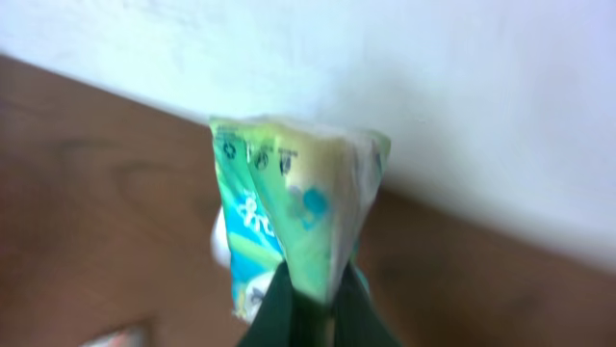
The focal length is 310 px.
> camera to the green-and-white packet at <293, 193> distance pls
81mm
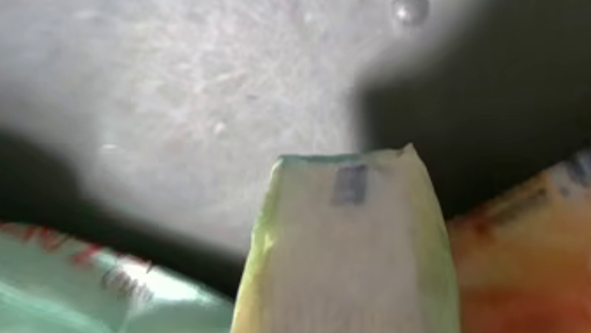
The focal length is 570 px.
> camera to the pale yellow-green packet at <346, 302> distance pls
70mm
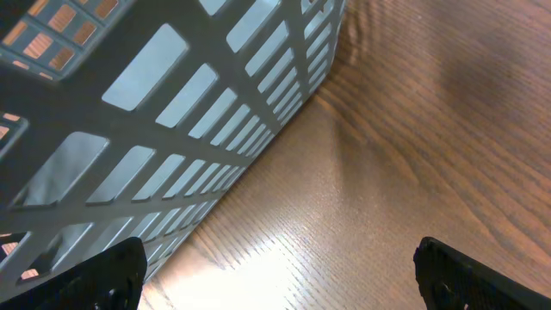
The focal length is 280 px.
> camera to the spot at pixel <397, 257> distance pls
247mm
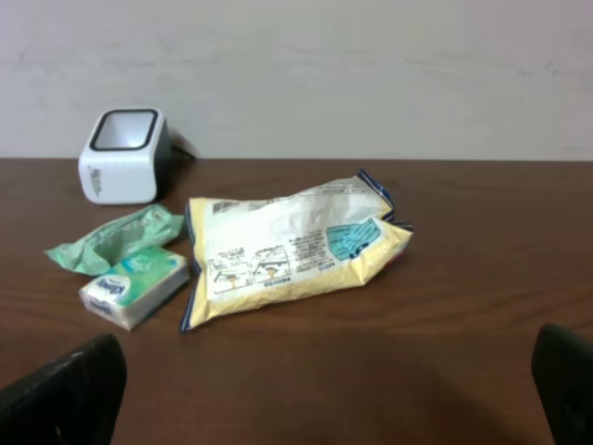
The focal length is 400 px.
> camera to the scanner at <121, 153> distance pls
478mm
